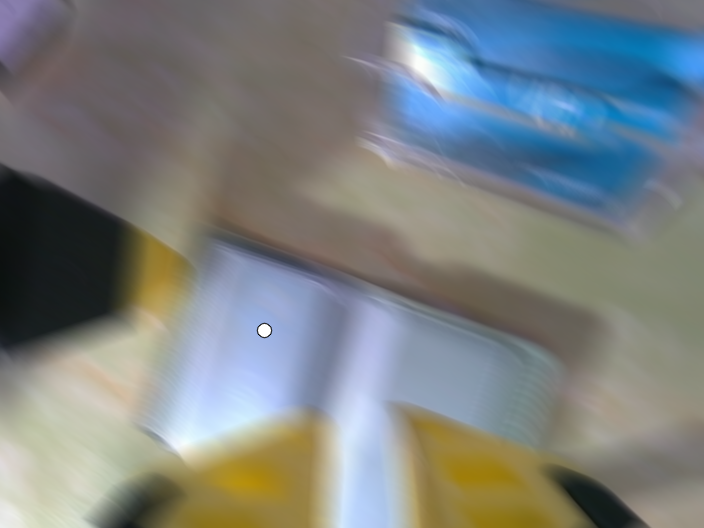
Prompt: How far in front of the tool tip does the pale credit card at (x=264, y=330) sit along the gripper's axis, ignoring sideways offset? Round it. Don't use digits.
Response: Three inches.

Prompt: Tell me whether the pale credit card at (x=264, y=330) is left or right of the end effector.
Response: Left.

